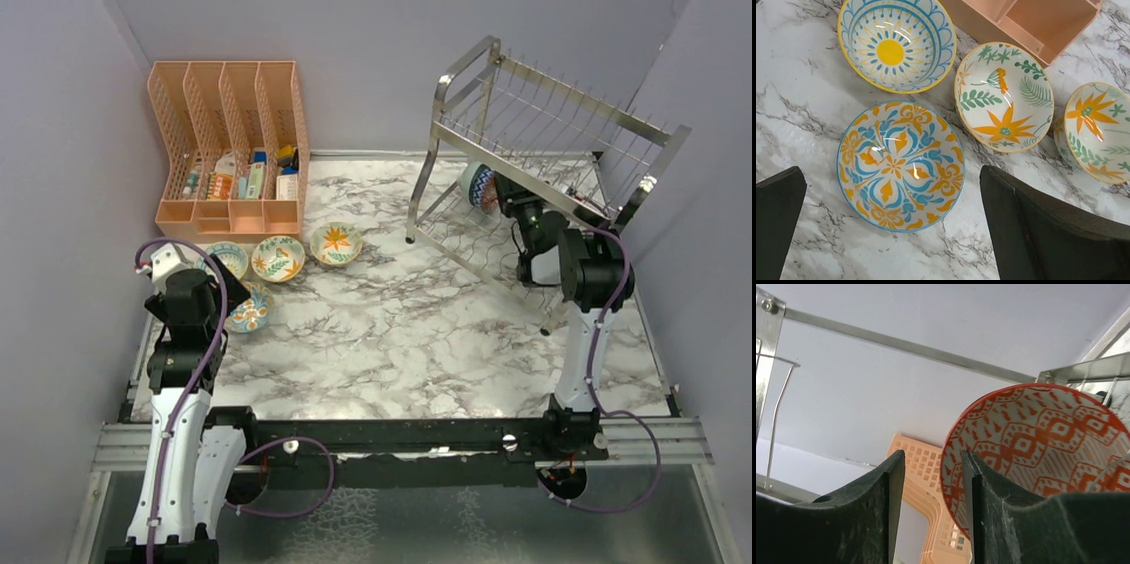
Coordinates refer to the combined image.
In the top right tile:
the yellow sun at (890, 52) width (real) - 3 cm
the yellow sun at (890, 52) distance from lens - 34 cm
the yellow sun at (890, 52) to the bowls at (1006, 100) straight line - 15 cm
